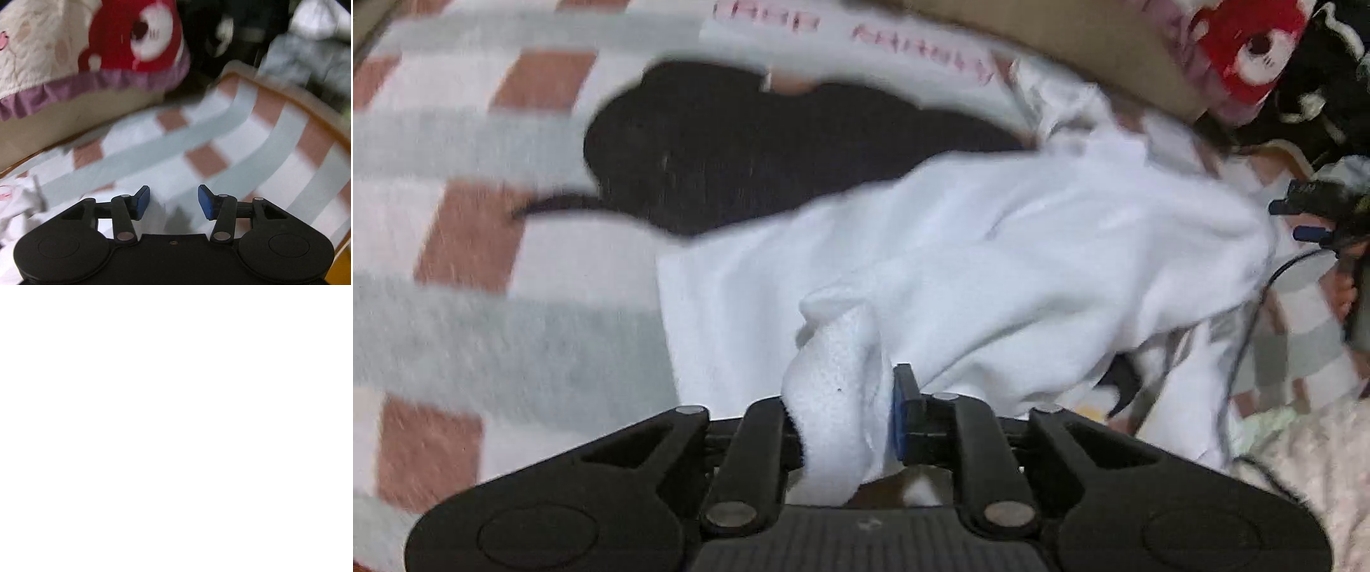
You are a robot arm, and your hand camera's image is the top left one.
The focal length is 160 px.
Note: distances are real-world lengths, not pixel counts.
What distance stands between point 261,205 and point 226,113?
355mm

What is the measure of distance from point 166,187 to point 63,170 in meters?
0.222

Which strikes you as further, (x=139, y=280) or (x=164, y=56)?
(x=164, y=56)

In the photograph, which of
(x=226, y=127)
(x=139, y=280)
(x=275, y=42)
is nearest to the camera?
(x=139, y=280)

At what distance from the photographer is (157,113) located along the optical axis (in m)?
0.402

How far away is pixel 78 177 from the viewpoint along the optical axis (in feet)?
0.916

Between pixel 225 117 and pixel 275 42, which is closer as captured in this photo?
pixel 275 42

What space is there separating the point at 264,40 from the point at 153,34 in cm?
23.1

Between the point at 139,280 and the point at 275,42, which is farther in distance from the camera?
the point at 275,42

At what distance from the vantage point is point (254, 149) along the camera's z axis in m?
0.315

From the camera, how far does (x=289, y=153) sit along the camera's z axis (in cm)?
27.3

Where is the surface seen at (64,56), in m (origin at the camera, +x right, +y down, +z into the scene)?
(-0.182, -0.159, 0.192)

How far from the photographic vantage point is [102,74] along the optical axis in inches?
10.73

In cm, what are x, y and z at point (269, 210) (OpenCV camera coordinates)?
(5.5, 3.3, 7.7)

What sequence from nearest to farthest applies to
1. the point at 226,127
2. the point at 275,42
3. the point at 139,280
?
1. the point at 139,280
2. the point at 275,42
3. the point at 226,127

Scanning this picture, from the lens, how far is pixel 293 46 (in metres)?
0.190

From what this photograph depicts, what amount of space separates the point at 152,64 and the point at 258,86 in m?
0.246

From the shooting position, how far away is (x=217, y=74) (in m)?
0.412

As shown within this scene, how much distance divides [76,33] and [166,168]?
29.8 cm

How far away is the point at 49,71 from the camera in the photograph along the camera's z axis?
18.4cm

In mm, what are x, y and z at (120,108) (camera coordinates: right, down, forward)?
(-126, -105, 368)

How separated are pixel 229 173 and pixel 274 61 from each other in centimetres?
25.2

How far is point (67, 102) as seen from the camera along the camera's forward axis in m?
0.279
